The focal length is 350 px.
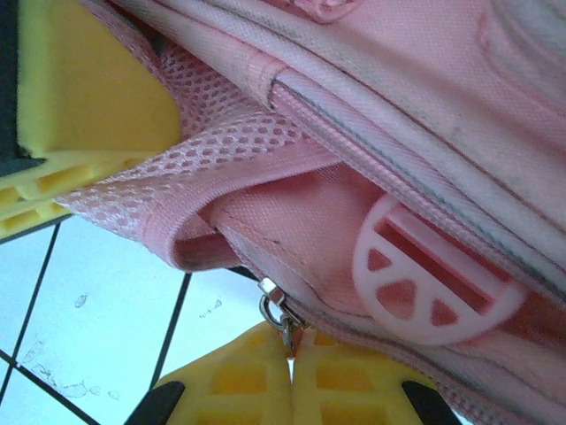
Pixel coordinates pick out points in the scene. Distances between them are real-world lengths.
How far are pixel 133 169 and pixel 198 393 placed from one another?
1.93 inches

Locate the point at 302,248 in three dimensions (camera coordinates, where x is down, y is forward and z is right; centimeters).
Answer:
(0.7, 7.8, 0.5)

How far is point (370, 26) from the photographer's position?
2.83 inches

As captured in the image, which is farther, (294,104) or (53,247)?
(53,247)

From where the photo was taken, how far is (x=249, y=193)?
80 mm

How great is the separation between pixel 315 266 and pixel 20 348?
8.46 inches

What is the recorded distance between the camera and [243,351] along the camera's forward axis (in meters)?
0.07

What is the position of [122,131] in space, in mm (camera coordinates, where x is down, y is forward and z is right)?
(-17, 71, -33)

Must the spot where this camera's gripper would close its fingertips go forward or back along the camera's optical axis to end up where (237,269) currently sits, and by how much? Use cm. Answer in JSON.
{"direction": "forward", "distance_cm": 6.4}

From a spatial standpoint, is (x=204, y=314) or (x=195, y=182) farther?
(x=204, y=314)

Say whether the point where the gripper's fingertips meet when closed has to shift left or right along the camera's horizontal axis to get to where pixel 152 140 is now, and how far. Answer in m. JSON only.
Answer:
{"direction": "left", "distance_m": 0.032}

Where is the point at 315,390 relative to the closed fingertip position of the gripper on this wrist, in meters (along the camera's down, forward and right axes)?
(-0.004, -0.032, 0.004)

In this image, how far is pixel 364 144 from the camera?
68 mm

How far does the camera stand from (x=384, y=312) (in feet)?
0.24

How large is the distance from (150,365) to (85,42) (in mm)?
149

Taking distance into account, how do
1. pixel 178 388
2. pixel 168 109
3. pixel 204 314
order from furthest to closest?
1. pixel 204 314
2. pixel 168 109
3. pixel 178 388

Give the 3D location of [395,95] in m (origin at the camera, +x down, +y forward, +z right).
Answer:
(-0.023, 0.066, 0.021)

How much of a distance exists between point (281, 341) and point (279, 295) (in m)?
0.01

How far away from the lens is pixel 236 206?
3.11 inches

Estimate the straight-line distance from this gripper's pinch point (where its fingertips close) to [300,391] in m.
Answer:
0.03

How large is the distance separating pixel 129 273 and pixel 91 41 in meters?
0.14

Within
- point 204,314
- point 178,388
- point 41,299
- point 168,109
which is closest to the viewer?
point 178,388

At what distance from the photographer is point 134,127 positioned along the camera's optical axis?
75 millimetres

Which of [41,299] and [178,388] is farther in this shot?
[41,299]

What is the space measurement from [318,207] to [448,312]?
0.04 meters

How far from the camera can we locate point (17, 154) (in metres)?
0.06

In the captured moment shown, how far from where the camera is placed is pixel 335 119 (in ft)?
0.23
